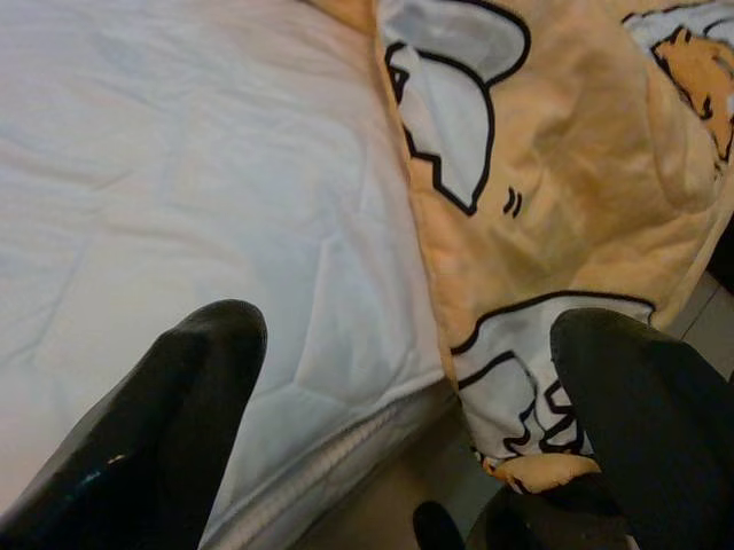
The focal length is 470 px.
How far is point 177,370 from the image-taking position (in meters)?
0.069

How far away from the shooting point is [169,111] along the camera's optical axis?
0.284 metres

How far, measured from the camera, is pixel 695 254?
16.82 inches

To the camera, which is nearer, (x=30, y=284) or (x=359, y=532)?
(x=30, y=284)

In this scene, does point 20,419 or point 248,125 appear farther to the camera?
point 248,125

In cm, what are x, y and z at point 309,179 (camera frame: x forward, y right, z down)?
(28.3, -3.7, -5.9)

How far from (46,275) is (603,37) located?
39.2 centimetres

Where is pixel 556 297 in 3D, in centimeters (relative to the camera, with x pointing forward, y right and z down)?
(39.5, 15.6, 1.7)

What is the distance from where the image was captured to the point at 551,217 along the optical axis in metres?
0.350

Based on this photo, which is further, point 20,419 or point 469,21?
point 469,21

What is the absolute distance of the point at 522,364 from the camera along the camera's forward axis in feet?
1.135

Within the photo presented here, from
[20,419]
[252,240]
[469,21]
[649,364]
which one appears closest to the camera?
[649,364]

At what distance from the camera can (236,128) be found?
0.288m

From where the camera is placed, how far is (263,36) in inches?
13.52

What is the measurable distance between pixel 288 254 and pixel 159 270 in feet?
0.214

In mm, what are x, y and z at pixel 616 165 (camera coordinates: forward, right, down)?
(370, 194, -88)

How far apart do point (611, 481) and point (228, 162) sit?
0.823ft

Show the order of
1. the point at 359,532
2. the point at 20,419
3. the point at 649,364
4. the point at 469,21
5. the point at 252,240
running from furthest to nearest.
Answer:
the point at 359,532
the point at 469,21
the point at 252,240
the point at 20,419
the point at 649,364

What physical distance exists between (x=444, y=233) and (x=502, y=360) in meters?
0.101

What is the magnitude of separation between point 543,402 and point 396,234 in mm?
171

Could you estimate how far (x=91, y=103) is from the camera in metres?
0.276

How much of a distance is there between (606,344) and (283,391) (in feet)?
0.600

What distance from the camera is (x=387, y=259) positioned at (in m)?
0.281
